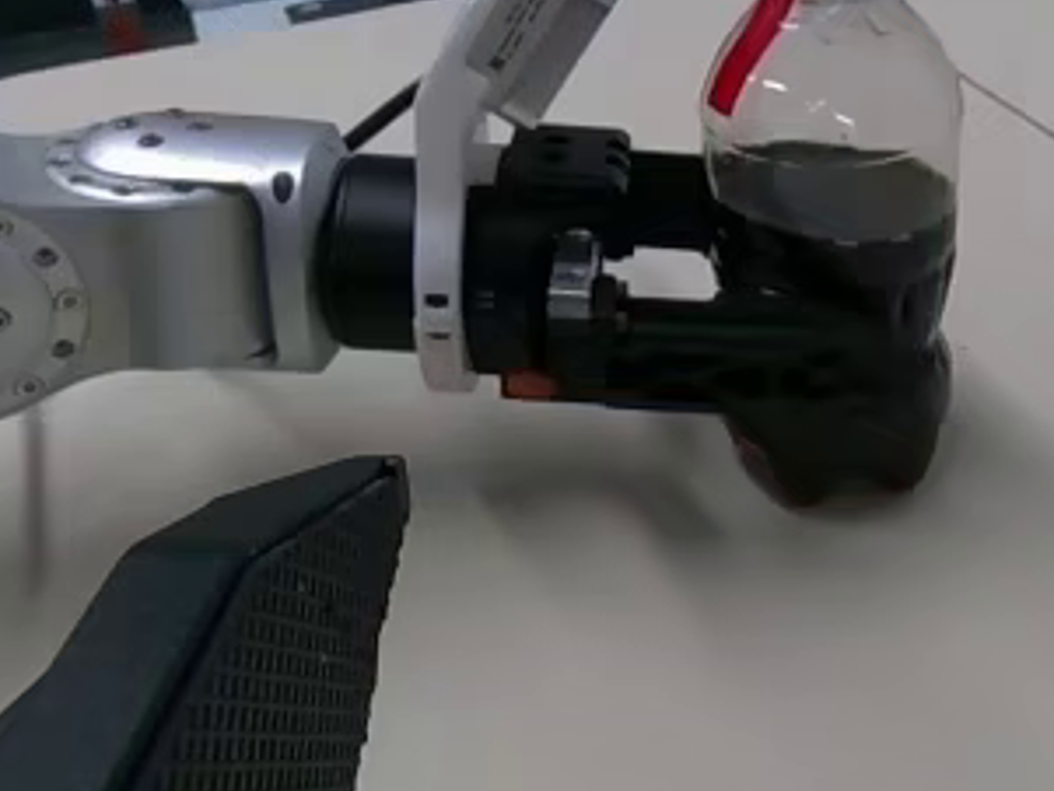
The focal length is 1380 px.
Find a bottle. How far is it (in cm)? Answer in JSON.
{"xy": [835, 96], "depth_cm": 29.4}
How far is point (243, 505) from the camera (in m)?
0.085
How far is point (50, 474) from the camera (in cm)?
37.4
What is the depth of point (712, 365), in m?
0.311
